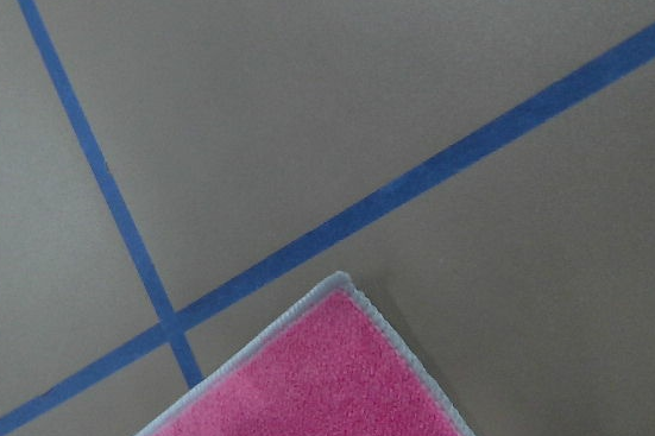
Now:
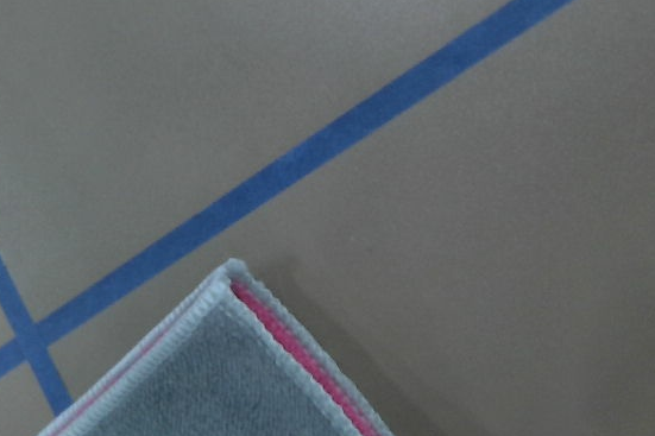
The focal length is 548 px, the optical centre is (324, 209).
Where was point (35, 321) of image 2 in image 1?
[175, 310]
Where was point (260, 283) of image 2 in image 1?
[361, 292]
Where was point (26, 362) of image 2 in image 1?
[167, 344]
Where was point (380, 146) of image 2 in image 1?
[468, 183]
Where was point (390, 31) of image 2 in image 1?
[480, 84]
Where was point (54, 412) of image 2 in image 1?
[188, 386]
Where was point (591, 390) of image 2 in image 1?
[649, 404]
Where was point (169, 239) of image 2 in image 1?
[286, 251]
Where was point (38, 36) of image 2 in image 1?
[184, 78]
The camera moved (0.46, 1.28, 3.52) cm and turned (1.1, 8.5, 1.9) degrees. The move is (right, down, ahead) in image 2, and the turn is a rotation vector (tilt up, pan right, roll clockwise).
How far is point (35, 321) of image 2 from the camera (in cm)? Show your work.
Same point in image 1: (175, 310)
Lens distortion: small
Without the rotation = (175, 310) rotated by (-1.1, -8.5, -1.9) degrees = (86, 333)
Parallax in x = 86 - 35 = 51 px
Pixels from centre = 86 - 324 = -238 px
Depth = (focal length * move right - pixels from centre * move ahead) / parallax = (548 * 0.46 - (-238) * 3.52) / 51 = (252.08 - (-837.76)) / 51 = 1089.84 / 51 = 21.4 cm
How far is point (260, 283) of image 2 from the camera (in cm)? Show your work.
Same point in image 1: (361, 292)
Lens distortion: small
Without the rotation = (361, 292) rotated by (-1.1, -8.5, -1.9) degrees = (282, 303)
Parallax in x = 282 - 260 = 22 px
Pixels from centre = 282 - 324 = -42 px
Depth = (focal length * move right - pixels from centre * move ahead) / parallax = (548 * 0.46 - (-42) * 3.52) / 22 = (252.08 - (-147.84)) / 22 = 399.92 / 22 = 18.2 cm
